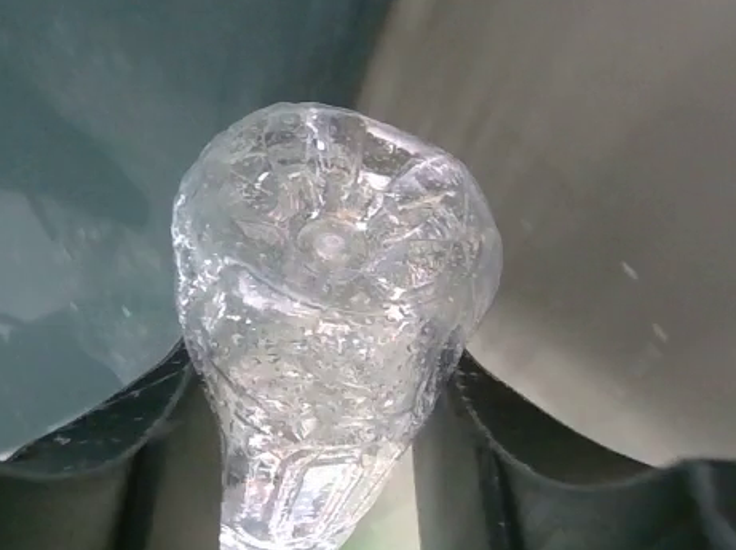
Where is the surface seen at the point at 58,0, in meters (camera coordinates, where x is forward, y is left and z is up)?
(0.094, 0.049, 0.043)

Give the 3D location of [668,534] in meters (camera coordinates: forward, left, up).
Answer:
(0.048, -0.022, -0.019)

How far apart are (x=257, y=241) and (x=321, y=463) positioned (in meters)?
0.046

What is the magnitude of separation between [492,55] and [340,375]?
0.067 m

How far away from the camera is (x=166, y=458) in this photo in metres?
0.090

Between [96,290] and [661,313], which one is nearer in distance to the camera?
[661,313]

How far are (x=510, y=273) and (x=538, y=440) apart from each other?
0.191 ft

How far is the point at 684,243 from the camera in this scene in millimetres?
101

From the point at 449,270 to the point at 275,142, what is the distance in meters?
0.040

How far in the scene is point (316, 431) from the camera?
0.117 m

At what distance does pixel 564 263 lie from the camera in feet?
0.395

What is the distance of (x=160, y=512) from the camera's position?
0.287 ft

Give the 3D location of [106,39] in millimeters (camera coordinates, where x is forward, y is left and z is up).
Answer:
(103, 45, 41)

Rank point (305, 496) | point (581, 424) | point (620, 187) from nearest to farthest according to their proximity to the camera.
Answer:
point (581, 424), point (620, 187), point (305, 496)

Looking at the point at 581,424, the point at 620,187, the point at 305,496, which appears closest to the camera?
the point at 581,424

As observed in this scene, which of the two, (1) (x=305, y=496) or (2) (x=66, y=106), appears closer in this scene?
(2) (x=66, y=106)

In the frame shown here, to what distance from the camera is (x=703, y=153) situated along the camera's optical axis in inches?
3.69

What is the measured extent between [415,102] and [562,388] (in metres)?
0.069

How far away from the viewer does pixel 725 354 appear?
0.331 feet

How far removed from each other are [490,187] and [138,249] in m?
0.083

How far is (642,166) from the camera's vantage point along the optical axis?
102 millimetres

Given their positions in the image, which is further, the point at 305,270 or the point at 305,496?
the point at 305,496

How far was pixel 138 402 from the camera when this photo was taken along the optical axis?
9.1 cm
